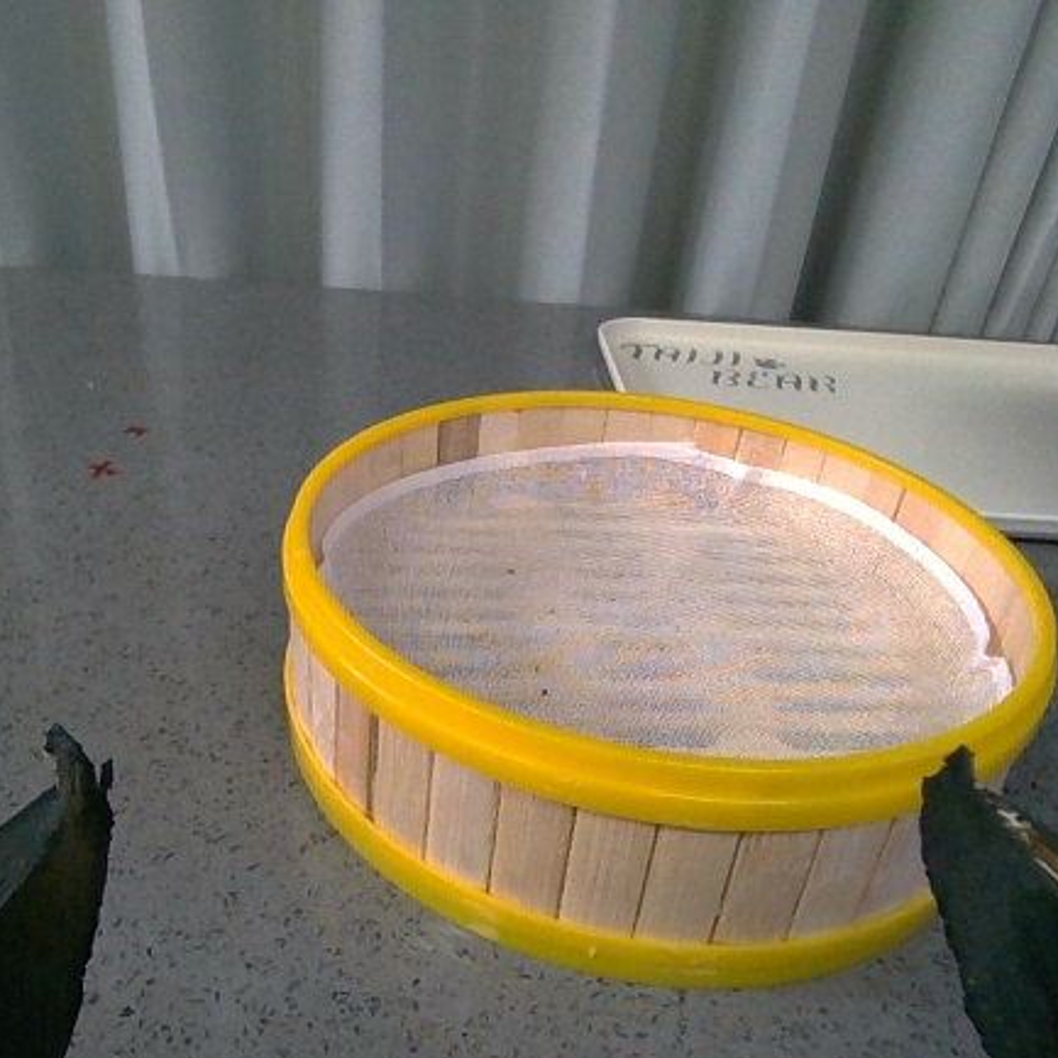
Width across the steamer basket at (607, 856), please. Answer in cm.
17.7

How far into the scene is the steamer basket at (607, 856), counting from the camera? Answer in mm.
215

